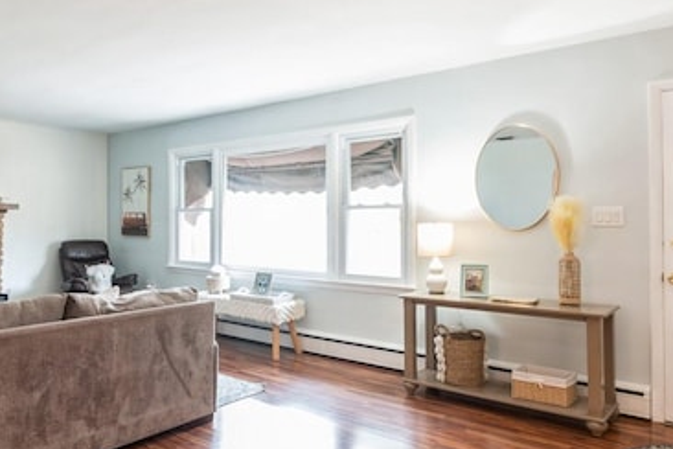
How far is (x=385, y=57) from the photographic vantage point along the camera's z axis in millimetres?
3904

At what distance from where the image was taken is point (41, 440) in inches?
92.4

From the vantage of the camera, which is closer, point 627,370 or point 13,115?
point 627,370

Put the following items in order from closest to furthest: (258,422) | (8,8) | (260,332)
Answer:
(8,8) < (258,422) < (260,332)

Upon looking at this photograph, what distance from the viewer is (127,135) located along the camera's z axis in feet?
21.8

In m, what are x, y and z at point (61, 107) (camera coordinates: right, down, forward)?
(-2.83, -1.20, 5.14)

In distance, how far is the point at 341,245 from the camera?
16.1 feet

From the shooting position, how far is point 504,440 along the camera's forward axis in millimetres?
3262

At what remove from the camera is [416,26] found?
129 inches

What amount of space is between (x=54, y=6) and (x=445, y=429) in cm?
327

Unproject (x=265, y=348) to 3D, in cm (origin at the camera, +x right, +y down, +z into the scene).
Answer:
(-71, 119, 521)

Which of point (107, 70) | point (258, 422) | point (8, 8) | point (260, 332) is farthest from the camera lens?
point (260, 332)

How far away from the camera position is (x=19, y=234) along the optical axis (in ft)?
19.4

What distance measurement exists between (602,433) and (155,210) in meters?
4.87

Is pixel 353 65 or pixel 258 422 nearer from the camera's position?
pixel 258 422

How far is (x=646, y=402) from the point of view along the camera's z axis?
367 centimetres

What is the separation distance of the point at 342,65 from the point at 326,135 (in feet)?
3.28

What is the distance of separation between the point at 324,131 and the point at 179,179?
212cm

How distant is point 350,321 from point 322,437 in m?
1.72

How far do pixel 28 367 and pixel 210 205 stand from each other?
3.65m

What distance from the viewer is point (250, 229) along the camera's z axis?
5581 mm

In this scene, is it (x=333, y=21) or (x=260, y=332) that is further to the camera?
(x=260, y=332)

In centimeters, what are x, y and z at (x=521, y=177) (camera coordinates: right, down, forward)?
(124, -34, 401)
